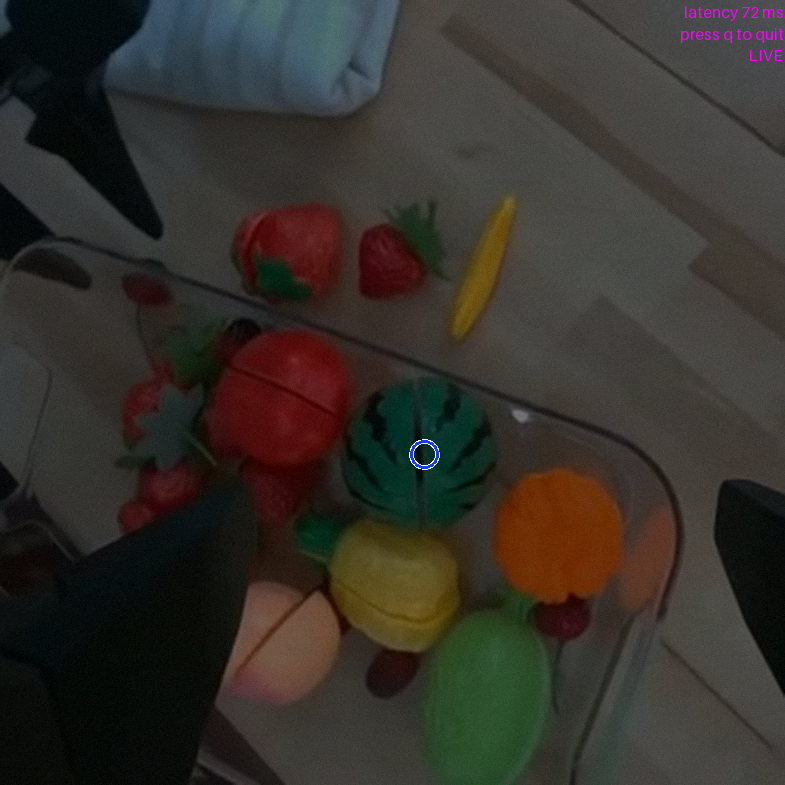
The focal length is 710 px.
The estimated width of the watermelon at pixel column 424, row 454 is 56 millimetres.
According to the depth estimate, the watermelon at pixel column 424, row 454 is 261 millimetres from the camera.
